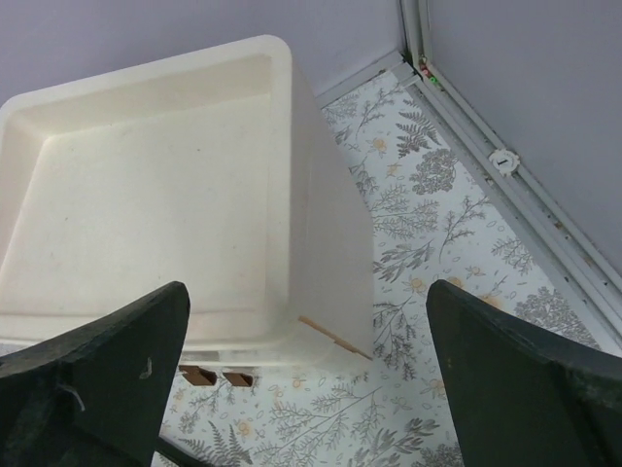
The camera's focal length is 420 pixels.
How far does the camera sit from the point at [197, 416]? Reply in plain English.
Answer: The range from the camera to the point at [197, 416] is 488 mm.
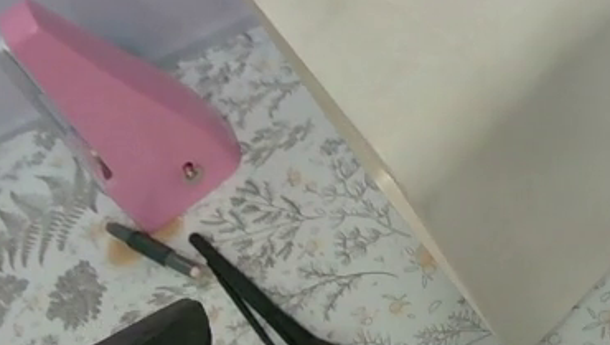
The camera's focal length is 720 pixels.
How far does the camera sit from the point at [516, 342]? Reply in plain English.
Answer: The range from the camera to the point at [516, 342] is 414 mm.
